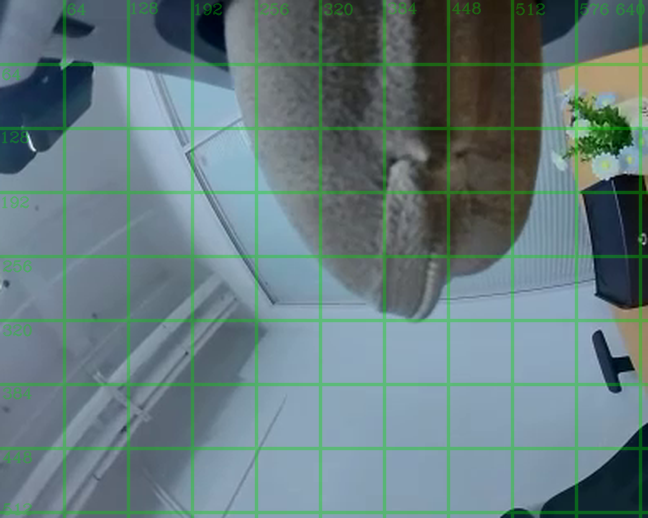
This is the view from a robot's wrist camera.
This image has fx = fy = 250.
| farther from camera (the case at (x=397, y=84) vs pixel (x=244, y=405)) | Pixel (x=244, y=405). |
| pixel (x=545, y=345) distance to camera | 85 centimeters. |
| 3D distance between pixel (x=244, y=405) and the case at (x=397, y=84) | 187 centimeters. |
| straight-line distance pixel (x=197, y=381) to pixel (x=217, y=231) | 126 centimeters. |
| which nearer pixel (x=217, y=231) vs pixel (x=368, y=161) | Pixel (x=368, y=161). |
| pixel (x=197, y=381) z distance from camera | 191 centimeters. |
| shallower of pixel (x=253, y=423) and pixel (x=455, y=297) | Pixel (x=455, y=297). |
